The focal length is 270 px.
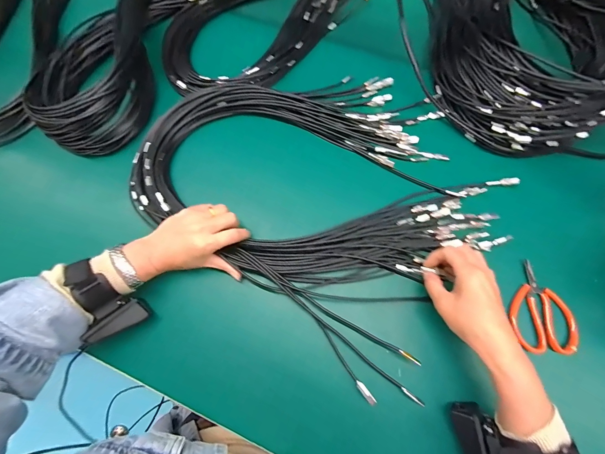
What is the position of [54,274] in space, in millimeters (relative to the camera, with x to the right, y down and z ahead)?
(-274, 52, 300)

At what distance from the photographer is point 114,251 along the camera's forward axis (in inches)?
13.16

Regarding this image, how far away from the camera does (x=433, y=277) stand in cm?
34.0

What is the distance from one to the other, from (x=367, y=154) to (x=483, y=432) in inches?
14.47

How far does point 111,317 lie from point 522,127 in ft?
2.020

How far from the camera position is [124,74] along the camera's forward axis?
0.433 m

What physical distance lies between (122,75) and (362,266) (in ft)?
1.560

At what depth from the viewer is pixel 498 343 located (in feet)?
0.883

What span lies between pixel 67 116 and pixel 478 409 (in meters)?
0.675

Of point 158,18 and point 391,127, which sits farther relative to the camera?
point 158,18

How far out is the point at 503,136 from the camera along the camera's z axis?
408 mm

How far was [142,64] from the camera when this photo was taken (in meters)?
0.457

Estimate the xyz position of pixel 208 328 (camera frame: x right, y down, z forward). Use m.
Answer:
(-0.137, 0.147, 0.396)

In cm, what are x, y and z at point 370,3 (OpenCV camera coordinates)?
(13.2, -43.5, 52.9)

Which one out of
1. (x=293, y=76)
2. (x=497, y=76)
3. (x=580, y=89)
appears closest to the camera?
(x=580, y=89)

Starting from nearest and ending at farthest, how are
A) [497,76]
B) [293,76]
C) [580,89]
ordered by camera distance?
[580,89]
[497,76]
[293,76]

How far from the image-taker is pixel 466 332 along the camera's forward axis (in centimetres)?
28.4

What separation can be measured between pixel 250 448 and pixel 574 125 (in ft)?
2.004

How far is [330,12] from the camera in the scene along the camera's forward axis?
526mm

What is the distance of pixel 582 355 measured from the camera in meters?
0.367

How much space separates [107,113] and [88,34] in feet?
0.674

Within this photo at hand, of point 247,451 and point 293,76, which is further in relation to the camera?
point 293,76

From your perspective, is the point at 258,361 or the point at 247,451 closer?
the point at 247,451
